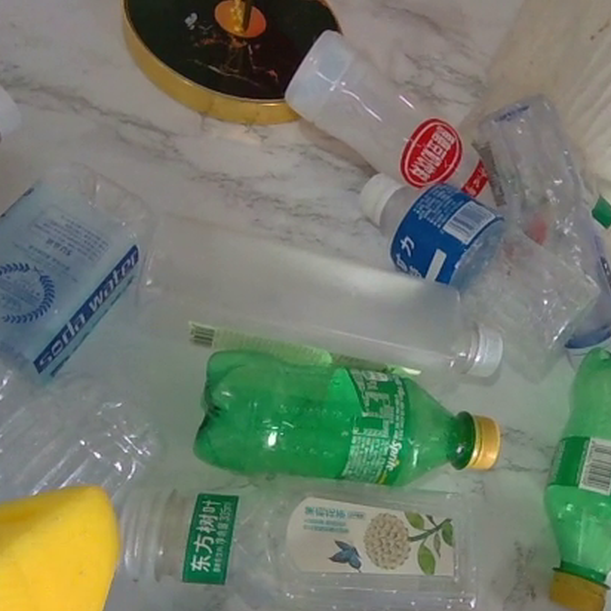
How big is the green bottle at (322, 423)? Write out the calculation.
Actual size ≈ 15.6 cm
Edge pixels: (205, 405), (497, 451)
Apparent size = sqrt((497 - 205)^2 + (451 - 405)^2) = 296 px
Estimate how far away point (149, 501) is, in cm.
25.9
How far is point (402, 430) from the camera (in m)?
0.29
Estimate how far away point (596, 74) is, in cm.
39.5
